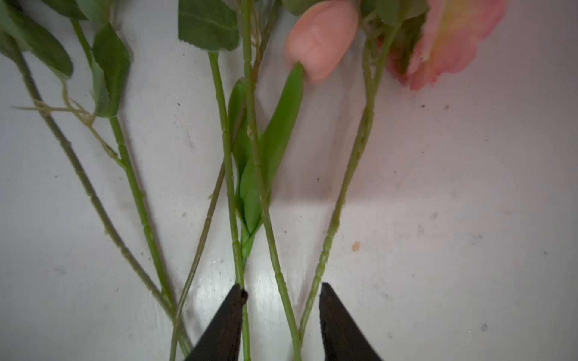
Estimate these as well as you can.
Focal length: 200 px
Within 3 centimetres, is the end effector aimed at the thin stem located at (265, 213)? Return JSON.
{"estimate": true}
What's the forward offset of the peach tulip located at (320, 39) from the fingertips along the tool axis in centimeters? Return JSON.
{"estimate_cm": 7.4}
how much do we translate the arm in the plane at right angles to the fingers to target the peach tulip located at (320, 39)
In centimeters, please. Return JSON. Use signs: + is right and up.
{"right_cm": 2.2, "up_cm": 10.3}
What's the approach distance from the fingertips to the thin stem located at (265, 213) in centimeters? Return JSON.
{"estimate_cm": 5.6}
